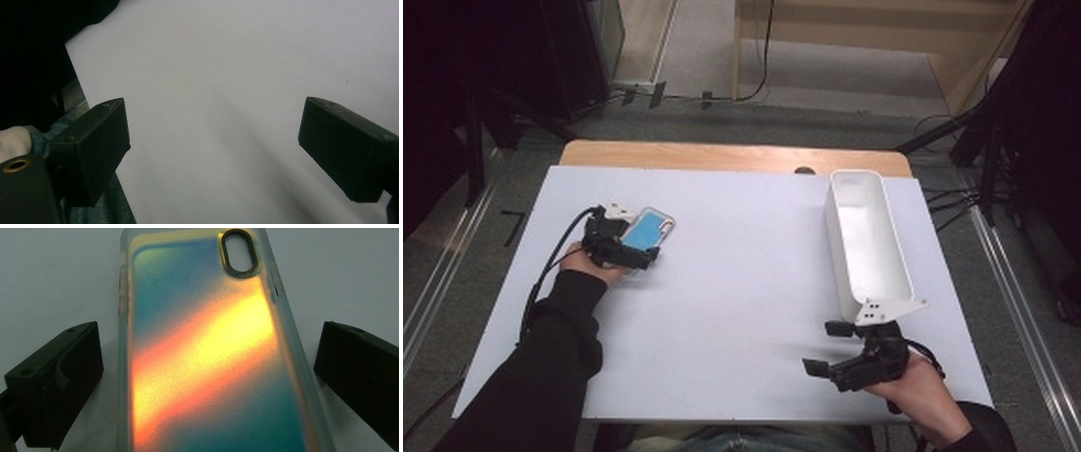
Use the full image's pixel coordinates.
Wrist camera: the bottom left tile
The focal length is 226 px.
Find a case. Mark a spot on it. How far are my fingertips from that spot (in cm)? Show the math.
Where the fingertips would meet: pixel (204, 331), depth ≈ 11.2 cm
Case: pixel (208, 332), depth ≈ 10.4 cm
Ahead = object depth − fingertip depth = 10.4 − 11.2 = -0.8 cm
Right of the fingertips ≈ 0.1 cm
Down from the fingertips ≈ 0.0 cm
Total distance = √(ahead² + right² + down²) = √((-0.8)² + 0.1² + 0.0²) = 0.8 cm
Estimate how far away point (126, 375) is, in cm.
9.7
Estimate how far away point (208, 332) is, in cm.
10.4
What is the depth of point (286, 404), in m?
0.09
